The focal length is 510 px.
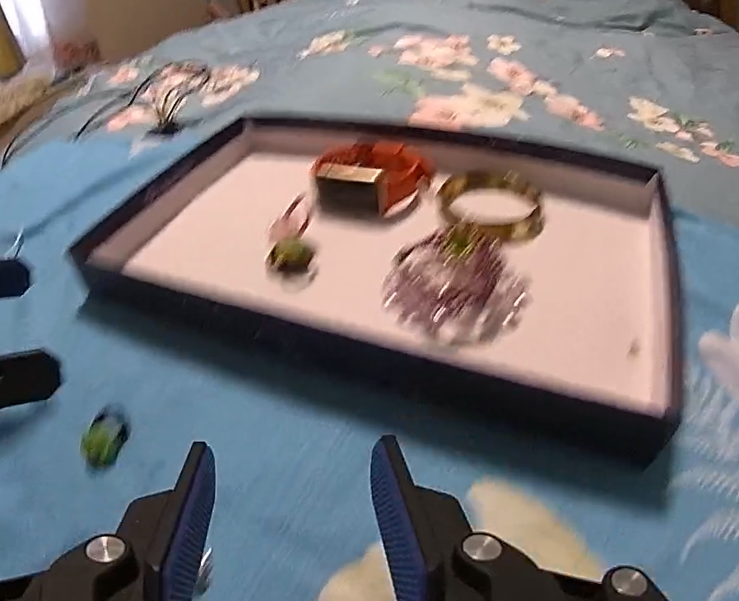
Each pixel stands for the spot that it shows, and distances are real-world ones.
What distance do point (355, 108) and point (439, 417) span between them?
18.00 inches

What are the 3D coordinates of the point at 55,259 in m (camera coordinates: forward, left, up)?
(0.293, 0.209, 0.031)

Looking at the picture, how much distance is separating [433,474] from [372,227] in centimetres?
15.4

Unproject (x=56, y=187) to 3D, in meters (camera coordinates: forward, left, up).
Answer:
(0.379, 0.273, 0.106)

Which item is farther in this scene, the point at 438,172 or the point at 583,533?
the point at 438,172

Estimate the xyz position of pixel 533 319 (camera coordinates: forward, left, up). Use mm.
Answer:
(223, -76, -8)

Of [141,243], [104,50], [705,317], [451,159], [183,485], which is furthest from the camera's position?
[104,50]

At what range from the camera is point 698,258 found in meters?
0.25

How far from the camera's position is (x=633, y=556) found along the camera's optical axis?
0.452ft

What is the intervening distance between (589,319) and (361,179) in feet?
0.47

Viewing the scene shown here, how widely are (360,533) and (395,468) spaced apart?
0.214 ft

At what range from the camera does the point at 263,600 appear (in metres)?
0.14

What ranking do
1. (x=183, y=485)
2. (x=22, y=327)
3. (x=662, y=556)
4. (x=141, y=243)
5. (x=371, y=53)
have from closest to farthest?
(x=183, y=485), (x=662, y=556), (x=22, y=327), (x=141, y=243), (x=371, y=53)

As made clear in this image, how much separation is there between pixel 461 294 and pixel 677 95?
0.84 m

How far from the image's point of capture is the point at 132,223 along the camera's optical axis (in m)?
0.28

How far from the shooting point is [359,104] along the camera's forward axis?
56.1 centimetres

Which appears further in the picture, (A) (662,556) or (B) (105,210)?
(B) (105,210)

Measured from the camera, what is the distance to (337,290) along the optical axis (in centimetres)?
24.7

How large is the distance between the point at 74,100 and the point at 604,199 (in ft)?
3.57

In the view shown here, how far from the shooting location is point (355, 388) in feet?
0.66

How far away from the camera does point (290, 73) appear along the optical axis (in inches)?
26.75

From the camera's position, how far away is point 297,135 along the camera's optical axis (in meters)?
0.36

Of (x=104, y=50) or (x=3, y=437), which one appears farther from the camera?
(x=104, y=50)
